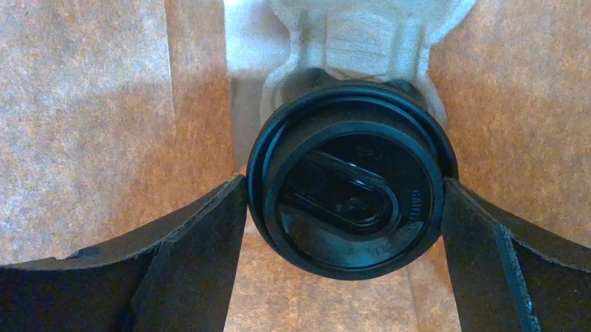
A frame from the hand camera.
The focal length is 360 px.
Compared to 5 centimetres, is the black lid wider?
A. Yes B. No
Answer:
A
At what distance from the camera does the black lid appear?
A. 19.1 centimetres B. 13.5 centimetres C. 9.5 centimetres
Answer:
B
